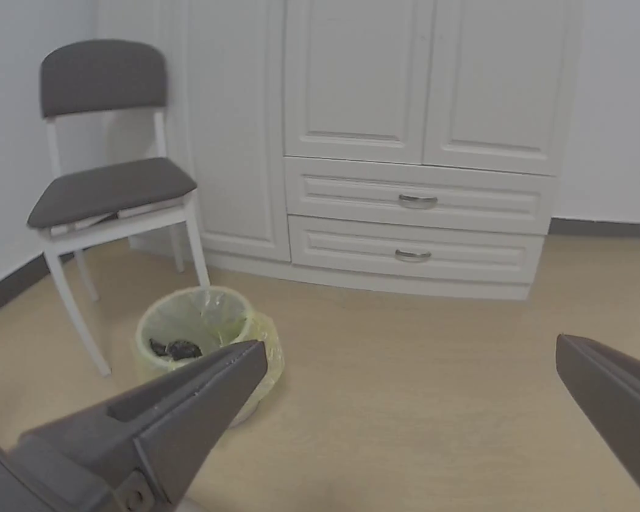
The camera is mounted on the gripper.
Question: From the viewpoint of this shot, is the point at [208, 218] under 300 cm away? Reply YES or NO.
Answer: YES

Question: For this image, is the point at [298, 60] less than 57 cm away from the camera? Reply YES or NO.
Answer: NO

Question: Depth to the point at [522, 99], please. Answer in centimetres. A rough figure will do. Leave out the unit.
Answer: 62

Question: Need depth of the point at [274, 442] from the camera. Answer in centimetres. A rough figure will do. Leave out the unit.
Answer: 65

